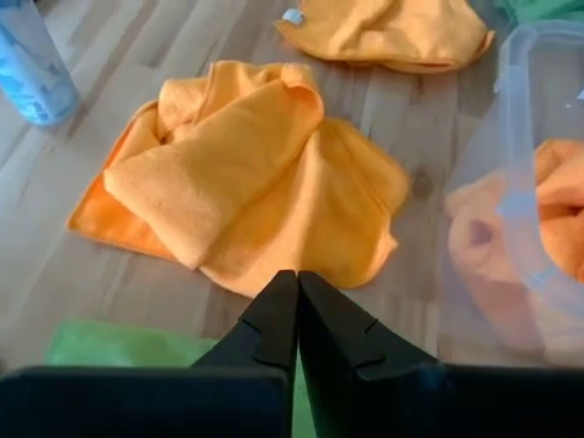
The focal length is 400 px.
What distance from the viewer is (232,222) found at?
0.970ft

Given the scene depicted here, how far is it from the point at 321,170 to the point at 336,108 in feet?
0.379

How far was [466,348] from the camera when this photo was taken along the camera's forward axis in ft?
0.992

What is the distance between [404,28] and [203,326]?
38.1cm

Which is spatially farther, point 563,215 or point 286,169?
point 286,169

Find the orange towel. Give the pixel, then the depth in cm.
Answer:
[251,170], 31.7 cm

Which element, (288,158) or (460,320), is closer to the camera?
(460,320)

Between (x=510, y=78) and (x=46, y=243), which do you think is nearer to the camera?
(x=510, y=78)

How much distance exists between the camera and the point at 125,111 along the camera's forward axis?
384 millimetres

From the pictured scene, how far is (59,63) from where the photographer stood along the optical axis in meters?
0.340

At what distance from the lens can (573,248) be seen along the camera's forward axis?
25.6 cm

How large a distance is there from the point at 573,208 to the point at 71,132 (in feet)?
1.384

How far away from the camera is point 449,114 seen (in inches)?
16.23

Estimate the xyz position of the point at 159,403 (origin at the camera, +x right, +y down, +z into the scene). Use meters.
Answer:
(-0.012, 0.016, 0.034)

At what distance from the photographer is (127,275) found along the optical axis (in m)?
0.306

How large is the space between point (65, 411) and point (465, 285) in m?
0.335

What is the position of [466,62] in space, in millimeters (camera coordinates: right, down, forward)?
(184, -166, 430)

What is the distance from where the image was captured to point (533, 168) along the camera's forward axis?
19.6 cm
